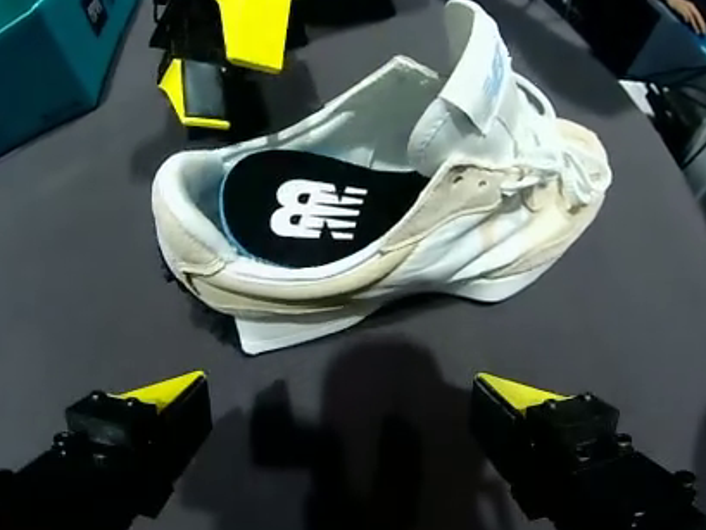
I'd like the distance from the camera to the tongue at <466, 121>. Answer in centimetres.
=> That's 11.4 cm.
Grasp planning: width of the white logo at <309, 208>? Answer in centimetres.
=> Maybe 3.6 cm.
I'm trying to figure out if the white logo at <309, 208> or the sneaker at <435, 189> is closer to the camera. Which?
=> The nearer one is the sneaker.
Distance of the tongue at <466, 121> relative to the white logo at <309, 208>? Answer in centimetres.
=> Roughly 8.1 cm.
